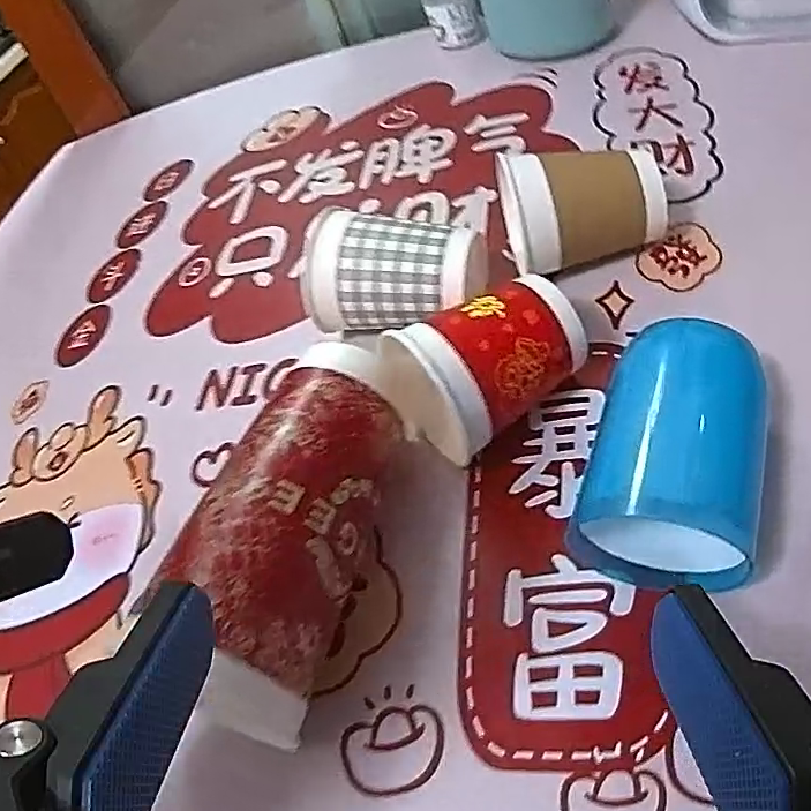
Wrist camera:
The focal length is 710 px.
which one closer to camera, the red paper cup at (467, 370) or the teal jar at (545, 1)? The red paper cup
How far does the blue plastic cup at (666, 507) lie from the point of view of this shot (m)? 0.236m
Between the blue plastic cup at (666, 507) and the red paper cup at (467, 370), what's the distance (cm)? 10.7cm
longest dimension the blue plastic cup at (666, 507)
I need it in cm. 11.4cm
